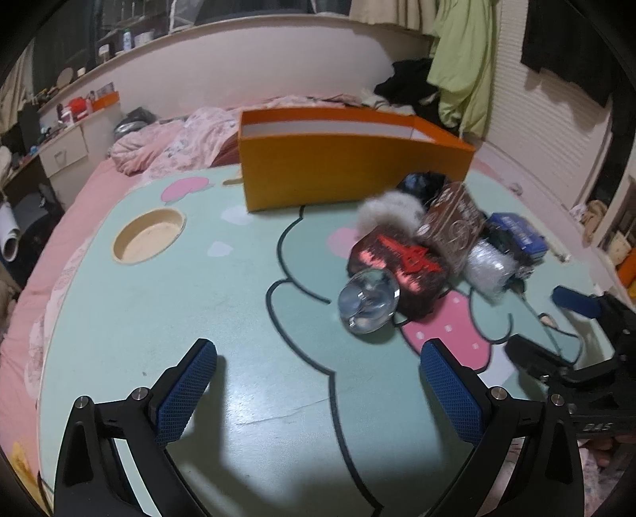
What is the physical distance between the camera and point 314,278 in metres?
0.15

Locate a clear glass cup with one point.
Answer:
(367, 304)

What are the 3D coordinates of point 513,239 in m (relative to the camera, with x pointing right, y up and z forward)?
(0.168, 0.025, 0.163)

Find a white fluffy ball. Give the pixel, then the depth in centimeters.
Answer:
(387, 208), 15.5 centimeters

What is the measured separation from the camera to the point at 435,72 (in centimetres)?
75.9

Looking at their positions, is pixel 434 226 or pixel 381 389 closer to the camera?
pixel 381 389

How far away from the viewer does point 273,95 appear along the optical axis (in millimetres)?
1064

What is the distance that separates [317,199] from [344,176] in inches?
1.16

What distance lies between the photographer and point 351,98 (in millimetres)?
1107

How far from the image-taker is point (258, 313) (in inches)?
5.24

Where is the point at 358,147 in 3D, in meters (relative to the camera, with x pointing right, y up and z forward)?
(0.033, 0.095, 0.177)

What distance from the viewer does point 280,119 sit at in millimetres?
249

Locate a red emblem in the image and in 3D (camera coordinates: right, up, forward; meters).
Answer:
(413, 259), at (0.053, 0.005, 0.131)

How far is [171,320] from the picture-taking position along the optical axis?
125mm

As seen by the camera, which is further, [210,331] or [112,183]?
[112,183]

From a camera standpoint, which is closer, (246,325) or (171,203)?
(246,325)

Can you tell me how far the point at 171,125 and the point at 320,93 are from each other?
0.78m

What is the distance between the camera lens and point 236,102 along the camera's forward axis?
1038 millimetres

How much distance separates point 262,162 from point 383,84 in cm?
132.1

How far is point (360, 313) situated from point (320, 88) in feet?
4.52
